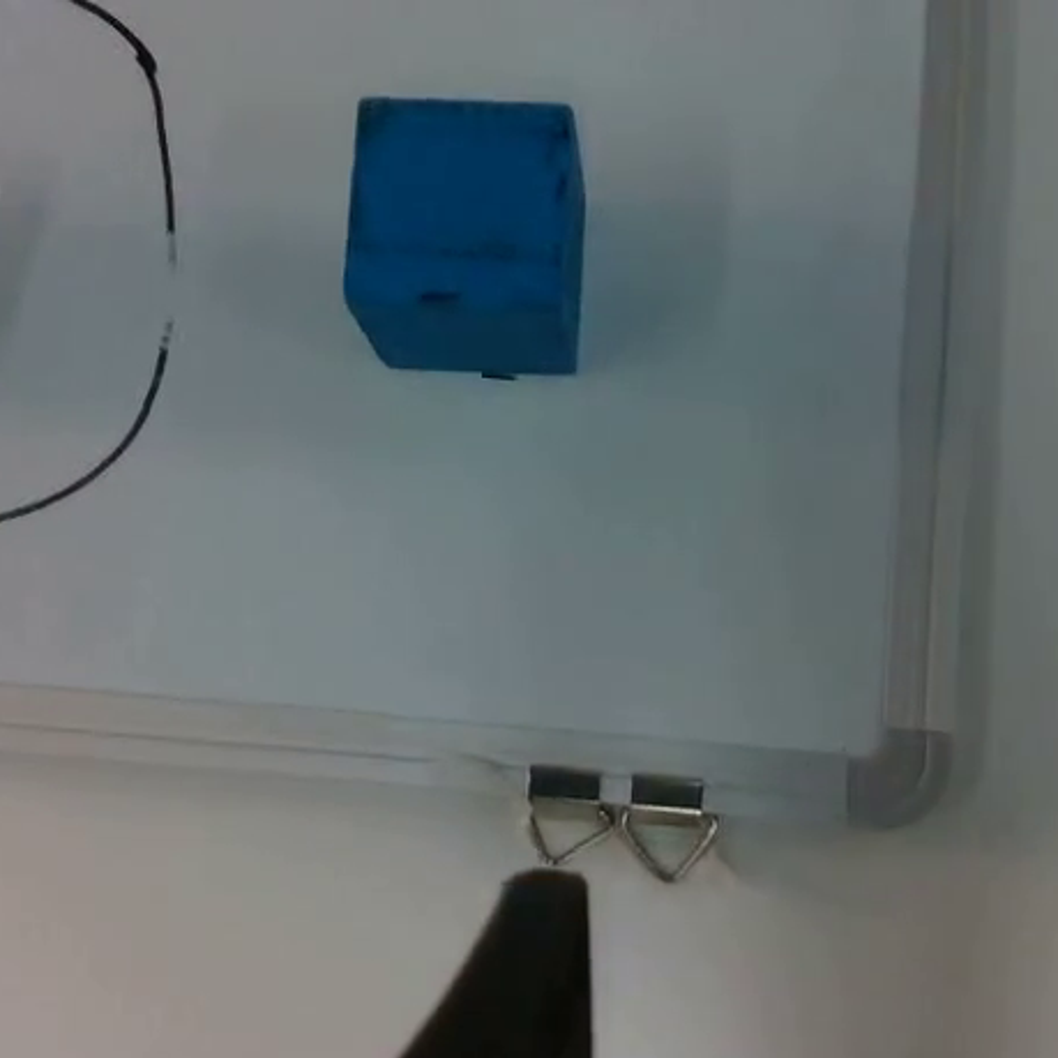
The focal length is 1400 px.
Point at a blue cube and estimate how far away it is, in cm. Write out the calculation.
Position in the image: (469, 190)
Opposite edges: (459, 370), (471, 103)
Size in pixels = sqrt((471 - 459)^2 + (370 - 103)^2) = 267 px
Real size ≈ 6.4 cm
Depth = focal length * real size / size in pixels = 1400 * 6.4 / 267 = 33.6 cm
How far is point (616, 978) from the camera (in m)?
0.34
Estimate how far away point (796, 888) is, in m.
0.34
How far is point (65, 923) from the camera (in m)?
0.35
